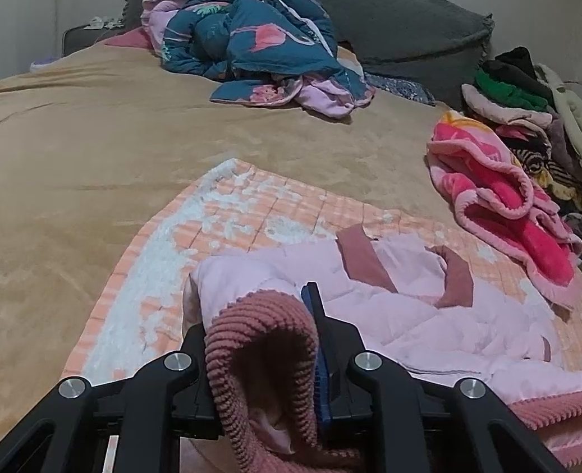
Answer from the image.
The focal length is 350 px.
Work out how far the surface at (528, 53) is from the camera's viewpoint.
approx. 1426 mm
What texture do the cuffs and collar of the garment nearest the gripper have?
They have a ribbed, knitted texture.
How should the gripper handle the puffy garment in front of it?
Pinch the fabric gently, without yanking.
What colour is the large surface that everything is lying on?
The large surface is tan.
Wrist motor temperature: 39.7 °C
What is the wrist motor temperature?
The wrist motor temperature is 39.7 °C.
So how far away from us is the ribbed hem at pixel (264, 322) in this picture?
approx. 73 mm
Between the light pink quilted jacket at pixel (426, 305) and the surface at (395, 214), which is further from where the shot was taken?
the surface at (395, 214)
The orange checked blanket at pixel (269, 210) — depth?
approx. 581 mm
